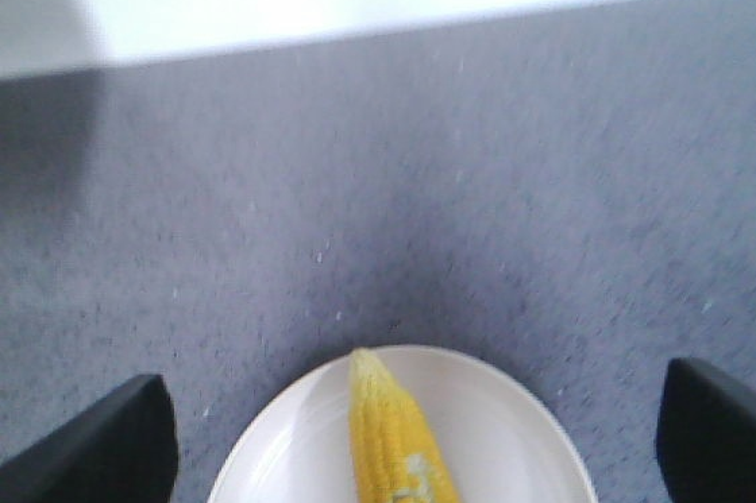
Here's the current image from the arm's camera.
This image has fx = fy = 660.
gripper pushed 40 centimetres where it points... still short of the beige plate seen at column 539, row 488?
No.
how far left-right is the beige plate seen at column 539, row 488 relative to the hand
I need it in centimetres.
6.8 right
